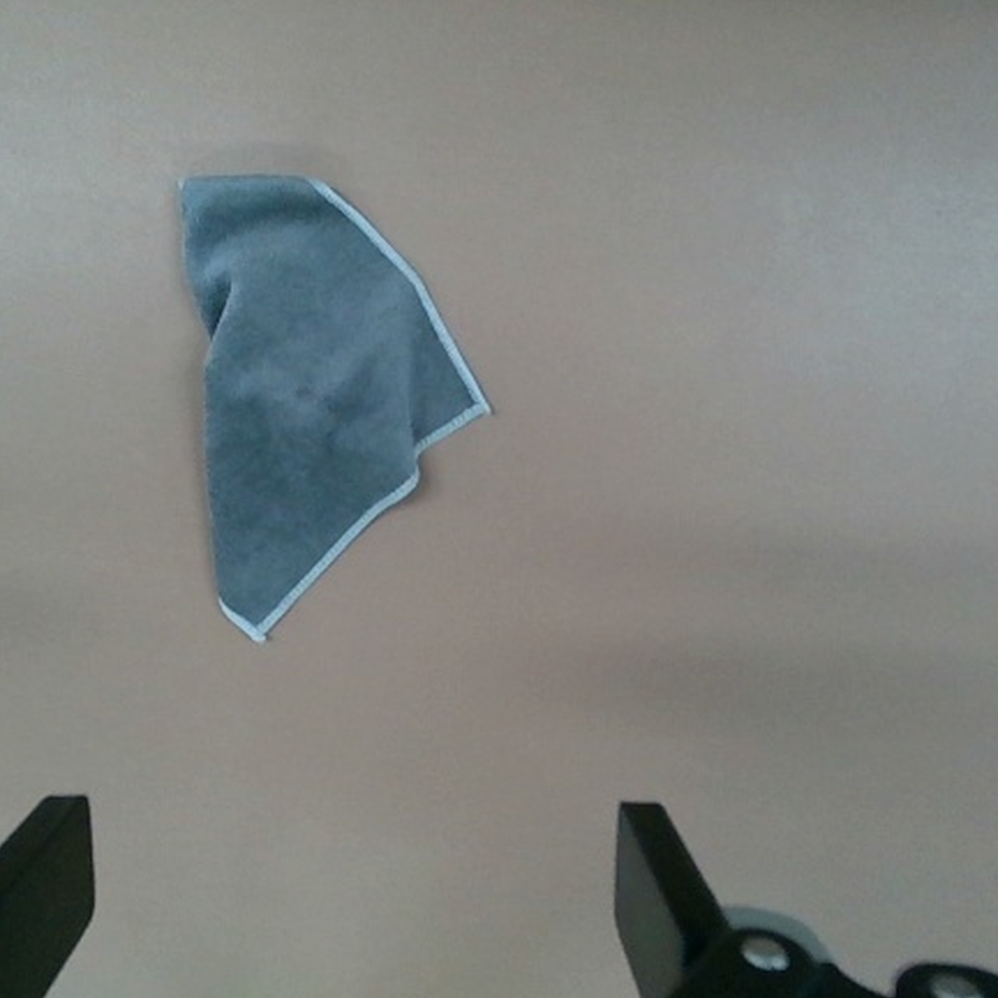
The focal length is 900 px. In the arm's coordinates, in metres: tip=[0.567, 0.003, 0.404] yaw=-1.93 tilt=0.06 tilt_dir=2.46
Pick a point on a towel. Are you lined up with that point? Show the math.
Towel: pixel (336, 370)
Going straight down, the gripper lands at: (410, 479)
Offset right in the picture ≈ -0.045 m
Offset up in the picture ≈ 0.069 m
Picture right, in the arm's axes = (cos(yaw), sin(yaw)) = (cos(-1.93), sin(-1.93)) = (-0.352, -0.936)
Picture up, in the arm's axes = (-sin(yaw), cos(yaw)) = (0.936, -0.352)
Move = offset right × picture right + offset up × picture up = -0.045 × (-0.352, -0.936) + 0.069 × (0.936, -0.352) = (0.080, 0.018) m
Goal = tip + move = (0.567, 0.003) + (0.080, 0.018) = (0.647, 0.021) m
Length of the move = √(0.080² + 0.018²) = 0.082 m
Lined up (within 0.02 m)? 0.082 ≥ 0.02, so no
